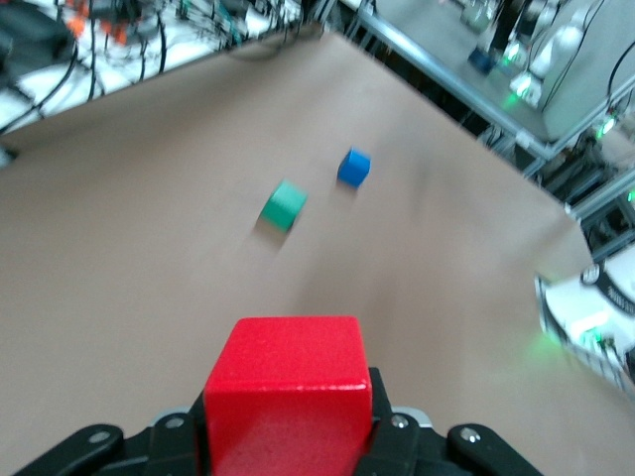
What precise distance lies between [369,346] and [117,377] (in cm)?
32.3

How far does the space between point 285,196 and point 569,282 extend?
2.327 ft

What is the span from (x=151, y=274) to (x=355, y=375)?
40.6 cm

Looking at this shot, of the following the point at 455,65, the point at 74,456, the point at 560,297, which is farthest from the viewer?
the point at 455,65

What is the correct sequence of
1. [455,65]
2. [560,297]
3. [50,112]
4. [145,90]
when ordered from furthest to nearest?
[455,65] → [560,297] → [145,90] → [50,112]

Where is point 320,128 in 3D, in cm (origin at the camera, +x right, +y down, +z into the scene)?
(0.1, -26.1, 87.9)

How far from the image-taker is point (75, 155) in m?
0.512

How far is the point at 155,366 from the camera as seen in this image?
399 millimetres

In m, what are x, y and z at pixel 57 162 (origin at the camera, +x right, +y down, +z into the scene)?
(-0.340, -0.104, 0.492)

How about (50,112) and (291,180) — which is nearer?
(50,112)

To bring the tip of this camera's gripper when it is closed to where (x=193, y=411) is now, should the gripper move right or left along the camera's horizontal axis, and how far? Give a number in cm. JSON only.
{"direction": "left", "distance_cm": 3.1}

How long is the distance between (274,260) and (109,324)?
0.764ft

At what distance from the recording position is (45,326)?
0.374 metres

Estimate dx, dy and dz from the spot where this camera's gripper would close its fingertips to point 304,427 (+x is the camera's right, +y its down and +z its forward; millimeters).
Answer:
(5, -8, -52)

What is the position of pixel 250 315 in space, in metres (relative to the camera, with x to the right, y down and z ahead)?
(-0.089, 0.094, 0.490)

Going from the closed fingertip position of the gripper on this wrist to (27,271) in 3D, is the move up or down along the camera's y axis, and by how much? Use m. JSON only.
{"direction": "up", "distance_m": 0.032}

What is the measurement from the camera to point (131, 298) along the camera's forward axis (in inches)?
16.93

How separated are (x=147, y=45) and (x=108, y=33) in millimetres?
65

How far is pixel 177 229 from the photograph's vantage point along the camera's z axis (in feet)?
1.699

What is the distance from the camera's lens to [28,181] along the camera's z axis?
45.6cm

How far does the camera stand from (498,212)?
1073 millimetres

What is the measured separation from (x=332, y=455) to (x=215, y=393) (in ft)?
0.130

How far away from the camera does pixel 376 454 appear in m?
0.094

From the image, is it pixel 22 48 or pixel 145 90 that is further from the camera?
pixel 145 90

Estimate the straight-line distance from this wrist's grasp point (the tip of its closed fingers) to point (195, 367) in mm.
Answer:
293

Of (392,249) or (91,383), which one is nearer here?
(91,383)

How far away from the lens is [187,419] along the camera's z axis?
11.6 cm
